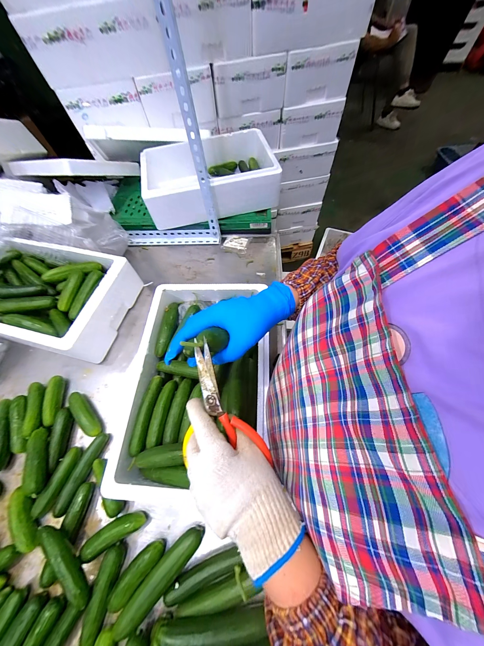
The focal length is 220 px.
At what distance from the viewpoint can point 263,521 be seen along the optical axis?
0.646 feet

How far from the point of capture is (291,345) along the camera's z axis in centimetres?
28.6

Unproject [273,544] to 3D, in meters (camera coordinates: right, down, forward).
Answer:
(0.028, 0.192, 0.191)

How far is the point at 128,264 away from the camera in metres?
0.599

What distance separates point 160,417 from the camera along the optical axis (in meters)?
0.412

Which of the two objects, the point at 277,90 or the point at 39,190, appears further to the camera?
the point at 277,90

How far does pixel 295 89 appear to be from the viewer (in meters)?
0.776

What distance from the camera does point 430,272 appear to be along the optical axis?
0.170 m

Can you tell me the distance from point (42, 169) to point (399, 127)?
255.6cm

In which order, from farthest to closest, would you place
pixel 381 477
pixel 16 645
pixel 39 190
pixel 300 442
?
1. pixel 39 190
2. pixel 16 645
3. pixel 300 442
4. pixel 381 477

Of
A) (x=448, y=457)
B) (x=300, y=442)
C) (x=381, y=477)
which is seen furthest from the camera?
(x=300, y=442)

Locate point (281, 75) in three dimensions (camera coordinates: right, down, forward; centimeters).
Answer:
(13.3, -82.2, 73.4)

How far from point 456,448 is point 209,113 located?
1.114 meters

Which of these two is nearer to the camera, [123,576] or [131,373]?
[123,576]

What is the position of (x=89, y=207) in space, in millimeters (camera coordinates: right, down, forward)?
(-533, -402, 769)

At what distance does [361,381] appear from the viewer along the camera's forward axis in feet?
0.643

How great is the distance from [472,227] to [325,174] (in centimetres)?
115.2

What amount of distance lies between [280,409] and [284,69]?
1042 mm

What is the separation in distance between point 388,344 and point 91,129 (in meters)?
0.986

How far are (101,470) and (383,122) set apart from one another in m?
2.830

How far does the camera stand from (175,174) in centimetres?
78.4

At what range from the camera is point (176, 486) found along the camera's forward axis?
35.5 cm

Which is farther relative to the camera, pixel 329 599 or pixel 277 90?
pixel 277 90
